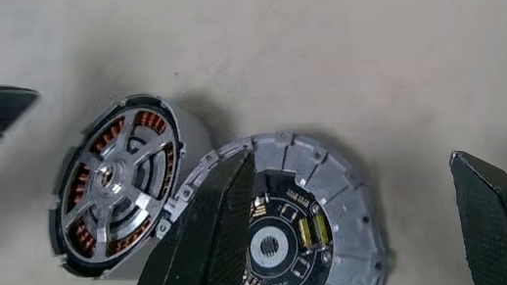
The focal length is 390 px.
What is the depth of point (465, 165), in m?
0.097
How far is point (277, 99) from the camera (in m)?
0.193
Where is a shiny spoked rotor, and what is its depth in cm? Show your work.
Location: (115, 183)
Endpoints: (73, 271), (159, 99)
Apparent size = √((159 - 73)² + (271 - 99)²) = 192 px
True size ≈ 8.8 cm
Depth = focal length · true size / apparent size = 390 · 8.8 / 192 = 17.9 cm
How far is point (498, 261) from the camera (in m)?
0.077
